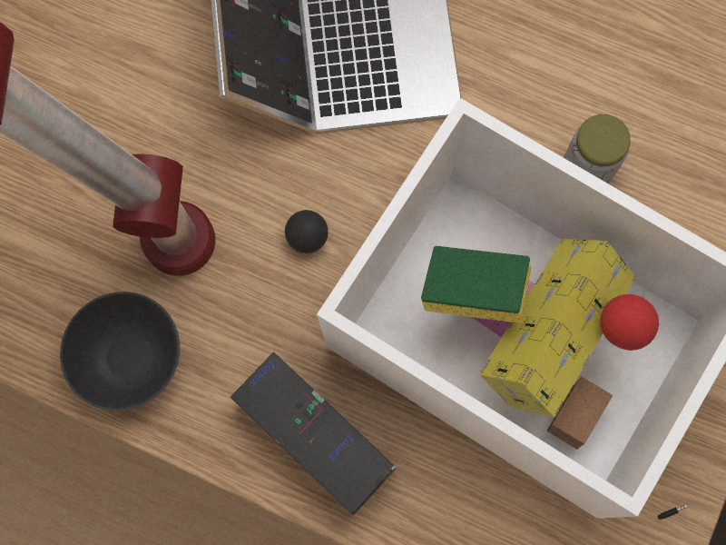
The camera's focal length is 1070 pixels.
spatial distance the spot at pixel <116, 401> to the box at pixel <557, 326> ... 56 centimetres
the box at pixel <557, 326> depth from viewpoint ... 120 centimetres
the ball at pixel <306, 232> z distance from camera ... 137 centimetres
